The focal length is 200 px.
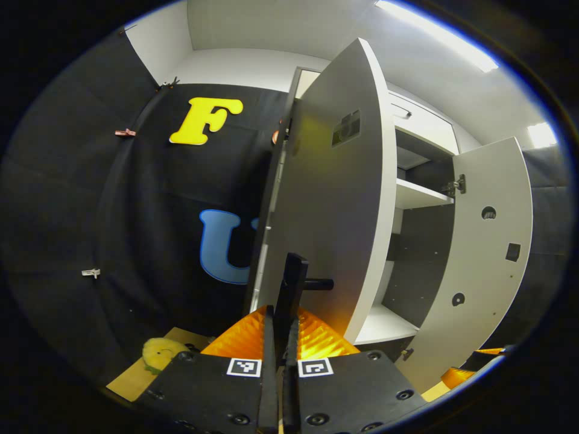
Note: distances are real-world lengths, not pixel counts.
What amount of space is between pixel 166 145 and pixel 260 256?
72.3 centimetres

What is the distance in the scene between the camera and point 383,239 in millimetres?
118

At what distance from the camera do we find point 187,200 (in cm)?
66.7

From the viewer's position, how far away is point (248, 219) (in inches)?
27.79

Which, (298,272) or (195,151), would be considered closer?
(298,272)

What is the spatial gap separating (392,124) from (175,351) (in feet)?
2.663

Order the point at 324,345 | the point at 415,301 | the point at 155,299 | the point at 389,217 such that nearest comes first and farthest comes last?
1. the point at 324,345
2. the point at 389,217
3. the point at 415,301
4. the point at 155,299

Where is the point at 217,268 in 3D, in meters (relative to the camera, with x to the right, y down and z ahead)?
(-0.274, 0.225, 0.678)

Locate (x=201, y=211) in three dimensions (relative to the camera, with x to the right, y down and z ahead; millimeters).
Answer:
(-333, -23, 675)

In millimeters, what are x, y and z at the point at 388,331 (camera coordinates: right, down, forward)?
(300, 383, 423)

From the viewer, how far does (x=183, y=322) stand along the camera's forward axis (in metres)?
0.644

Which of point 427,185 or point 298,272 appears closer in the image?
point 298,272

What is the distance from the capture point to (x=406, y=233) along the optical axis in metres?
0.644

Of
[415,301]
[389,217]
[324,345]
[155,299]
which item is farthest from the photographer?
[155,299]

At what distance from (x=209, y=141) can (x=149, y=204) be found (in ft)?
1.258

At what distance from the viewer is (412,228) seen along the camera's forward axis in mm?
606

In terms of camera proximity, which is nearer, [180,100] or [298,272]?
[298,272]

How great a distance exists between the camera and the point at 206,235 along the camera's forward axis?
676 mm

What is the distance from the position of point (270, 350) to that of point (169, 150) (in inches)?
33.70

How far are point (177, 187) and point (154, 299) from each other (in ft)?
1.852

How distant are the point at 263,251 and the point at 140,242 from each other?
64.5 centimetres

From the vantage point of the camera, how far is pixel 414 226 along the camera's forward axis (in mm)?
599

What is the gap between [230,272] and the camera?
686 millimetres
